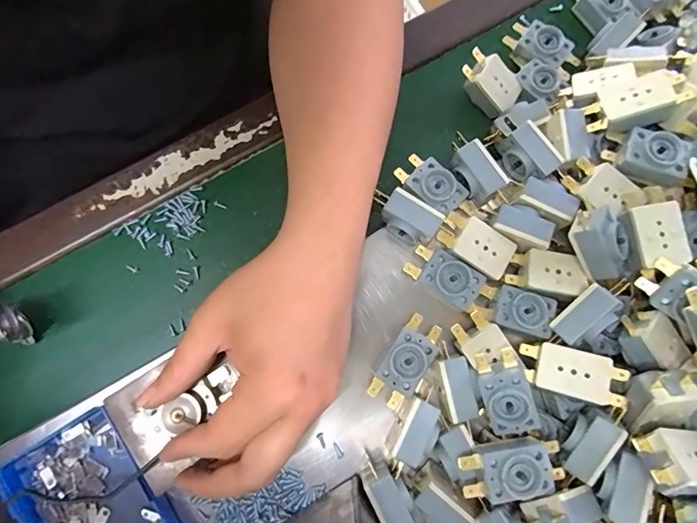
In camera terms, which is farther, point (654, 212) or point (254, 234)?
point (254, 234)

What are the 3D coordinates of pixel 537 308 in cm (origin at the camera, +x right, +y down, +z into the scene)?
(11.9, 2.9, 26.0)

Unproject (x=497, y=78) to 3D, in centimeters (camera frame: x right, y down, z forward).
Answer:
(10.8, -13.2, 30.3)

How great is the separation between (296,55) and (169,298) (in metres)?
0.19

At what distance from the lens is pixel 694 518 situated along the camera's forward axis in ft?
0.69

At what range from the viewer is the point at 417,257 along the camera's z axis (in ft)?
0.93

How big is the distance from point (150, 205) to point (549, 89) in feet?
1.01

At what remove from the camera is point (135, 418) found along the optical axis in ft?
0.79

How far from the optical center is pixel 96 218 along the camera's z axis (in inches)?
12.14

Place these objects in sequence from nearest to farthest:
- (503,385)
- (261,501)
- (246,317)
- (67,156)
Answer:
(246,317) < (503,385) < (261,501) < (67,156)

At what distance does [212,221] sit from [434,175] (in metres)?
0.16

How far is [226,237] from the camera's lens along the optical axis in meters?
0.31

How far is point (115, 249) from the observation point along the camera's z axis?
1.002ft

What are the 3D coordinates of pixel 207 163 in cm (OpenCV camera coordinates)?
(-10.6, -7.4, 31.5)

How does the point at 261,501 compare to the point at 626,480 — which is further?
the point at 261,501

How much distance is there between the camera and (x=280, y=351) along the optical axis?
0.20 meters

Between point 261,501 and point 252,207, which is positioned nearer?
point 261,501

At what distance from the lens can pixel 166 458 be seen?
0.715 feet

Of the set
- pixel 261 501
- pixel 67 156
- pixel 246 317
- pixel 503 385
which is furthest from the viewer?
pixel 67 156

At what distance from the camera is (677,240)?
241 millimetres

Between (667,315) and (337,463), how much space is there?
0.704 feet

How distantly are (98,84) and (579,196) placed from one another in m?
0.32

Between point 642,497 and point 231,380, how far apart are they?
0.23 metres
